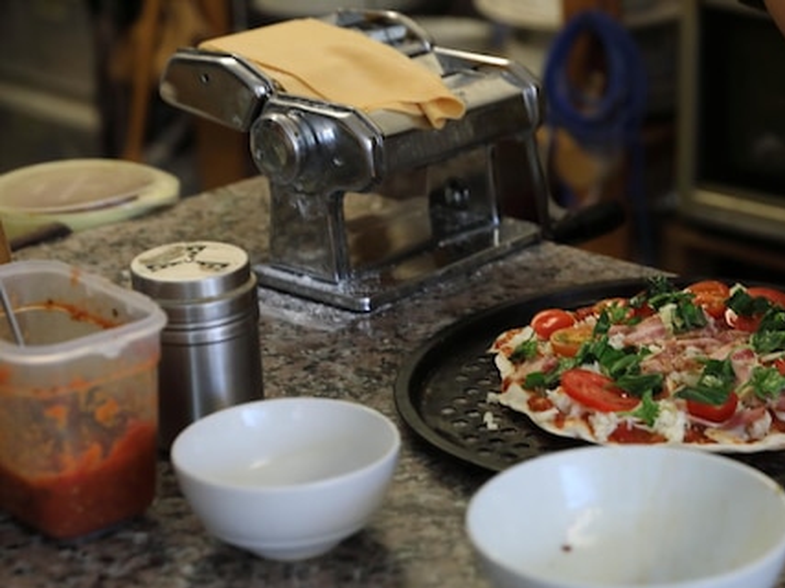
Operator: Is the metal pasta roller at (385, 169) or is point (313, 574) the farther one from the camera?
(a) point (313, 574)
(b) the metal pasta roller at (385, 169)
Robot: b
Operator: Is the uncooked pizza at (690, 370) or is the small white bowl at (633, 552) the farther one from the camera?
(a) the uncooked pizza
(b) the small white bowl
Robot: a
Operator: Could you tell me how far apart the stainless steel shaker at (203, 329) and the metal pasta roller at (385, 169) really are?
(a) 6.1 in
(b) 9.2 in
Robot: b
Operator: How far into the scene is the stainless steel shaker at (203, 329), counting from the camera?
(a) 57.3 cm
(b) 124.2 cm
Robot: b
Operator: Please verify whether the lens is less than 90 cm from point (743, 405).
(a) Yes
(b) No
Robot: b
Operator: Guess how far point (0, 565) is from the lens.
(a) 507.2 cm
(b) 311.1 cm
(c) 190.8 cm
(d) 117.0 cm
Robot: d
